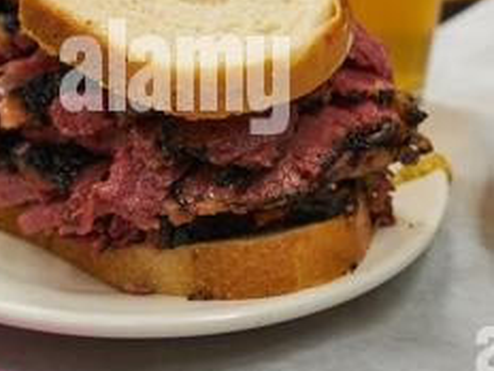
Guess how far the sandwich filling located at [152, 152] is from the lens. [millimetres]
471 millimetres
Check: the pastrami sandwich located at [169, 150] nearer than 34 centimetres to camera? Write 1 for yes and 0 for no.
0
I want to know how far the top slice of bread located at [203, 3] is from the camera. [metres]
0.515 metres
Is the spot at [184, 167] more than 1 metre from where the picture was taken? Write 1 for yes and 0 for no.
0
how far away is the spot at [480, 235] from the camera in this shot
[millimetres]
530 millimetres
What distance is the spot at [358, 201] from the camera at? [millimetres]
489 millimetres
